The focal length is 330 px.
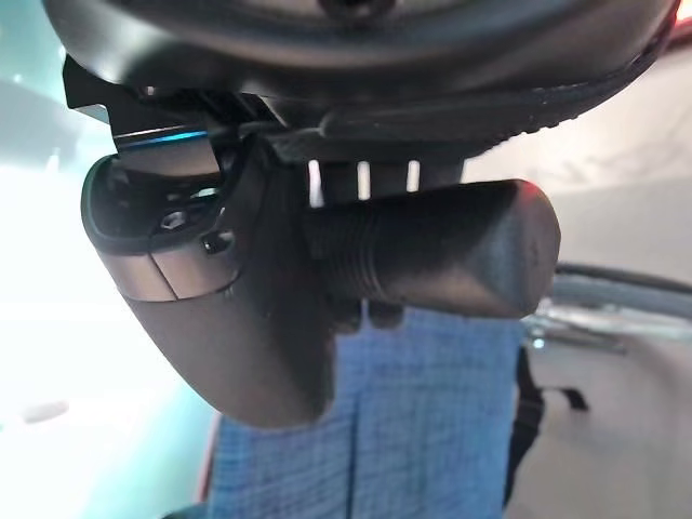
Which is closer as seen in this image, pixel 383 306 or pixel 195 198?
pixel 195 198

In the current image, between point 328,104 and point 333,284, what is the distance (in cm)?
4.2

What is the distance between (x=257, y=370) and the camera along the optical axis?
0.072m

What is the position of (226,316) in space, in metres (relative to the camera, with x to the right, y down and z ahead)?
(-0.023, 0.009, 0.062)

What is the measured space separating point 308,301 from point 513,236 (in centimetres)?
4.6

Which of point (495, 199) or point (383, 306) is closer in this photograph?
point (495, 199)

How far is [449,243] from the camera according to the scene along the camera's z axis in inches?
2.66

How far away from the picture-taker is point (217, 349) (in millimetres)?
66

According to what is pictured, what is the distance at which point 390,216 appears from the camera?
0.075 metres

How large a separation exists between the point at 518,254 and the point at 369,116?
4.2 cm

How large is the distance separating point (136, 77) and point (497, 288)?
0.074 meters

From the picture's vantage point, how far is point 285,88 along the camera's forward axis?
0.050 m

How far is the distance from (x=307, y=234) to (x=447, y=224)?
0.032 meters

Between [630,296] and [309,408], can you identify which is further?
[630,296]

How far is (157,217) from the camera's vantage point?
0.187ft

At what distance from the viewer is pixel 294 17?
0.137 feet

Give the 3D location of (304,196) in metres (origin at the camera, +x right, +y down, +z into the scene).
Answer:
(-0.010, -0.018, 0.081)

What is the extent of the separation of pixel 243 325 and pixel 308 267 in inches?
0.80

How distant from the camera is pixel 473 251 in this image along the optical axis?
2.62 inches

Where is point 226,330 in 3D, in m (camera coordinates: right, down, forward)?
(-0.023, 0.012, 0.064)

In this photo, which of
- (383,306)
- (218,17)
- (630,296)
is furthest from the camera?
(630,296)

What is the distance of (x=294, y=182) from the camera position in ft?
0.245

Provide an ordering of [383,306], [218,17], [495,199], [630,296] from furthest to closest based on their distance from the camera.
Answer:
[630,296]
[383,306]
[495,199]
[218,17]
